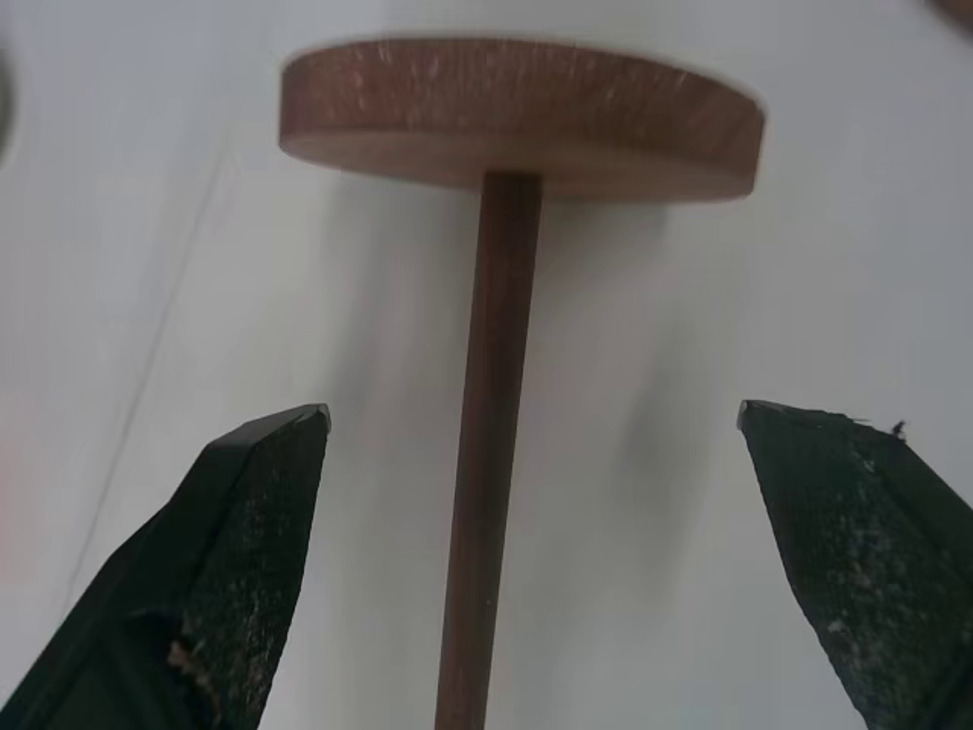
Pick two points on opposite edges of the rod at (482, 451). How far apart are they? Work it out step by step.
Actual size ≈ 1.1 cm
Edge pixels: (459, 449), (512, 454)
Apparent size = sqrt((512 - 459)^2 + (454 - 449)^2) = 53 px
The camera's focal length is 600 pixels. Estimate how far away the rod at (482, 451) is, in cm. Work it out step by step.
Depth = focal length * actual size / apparent size = 600 * 1.1 / 53 = 12.5 cm
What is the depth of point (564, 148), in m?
0.087
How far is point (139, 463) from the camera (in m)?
0.196
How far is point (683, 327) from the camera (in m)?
0.152
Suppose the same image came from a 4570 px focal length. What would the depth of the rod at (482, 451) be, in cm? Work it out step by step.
Depth = focal length * actual size / apparent size = 4570 * 1.1 / 53 = 94.8 cm
